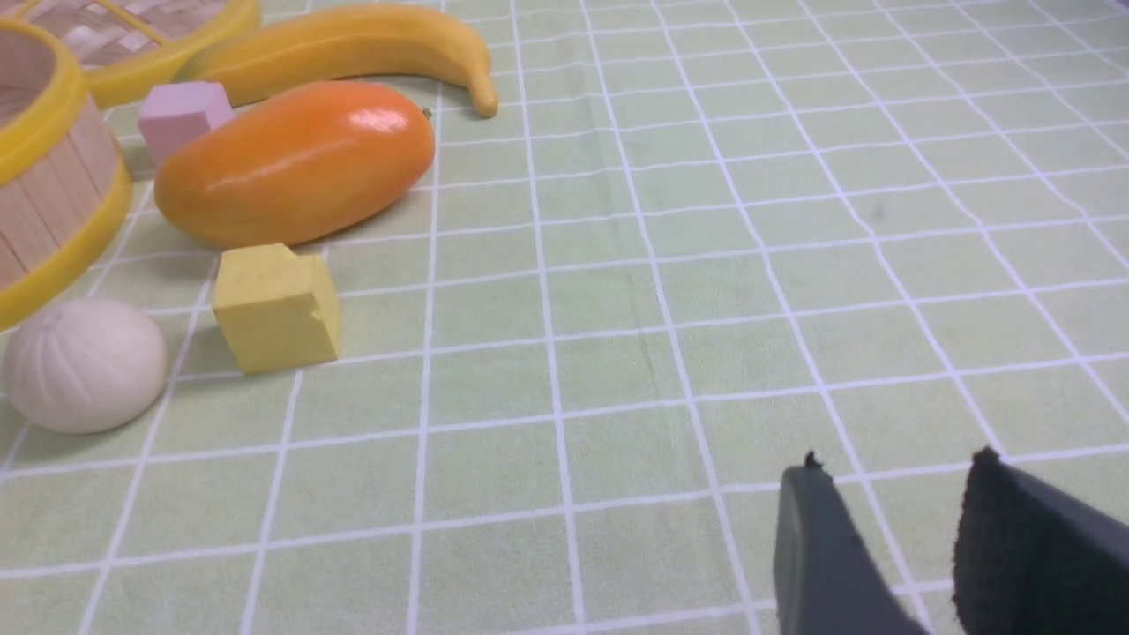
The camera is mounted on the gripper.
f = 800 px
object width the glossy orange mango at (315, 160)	6.5 cm
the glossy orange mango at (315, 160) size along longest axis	12.0 cm
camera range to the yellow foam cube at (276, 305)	29.0 cm
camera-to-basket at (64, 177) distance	34.9 cm
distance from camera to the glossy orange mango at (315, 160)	34.5 cm
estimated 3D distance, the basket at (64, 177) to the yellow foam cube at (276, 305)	14.0 cm
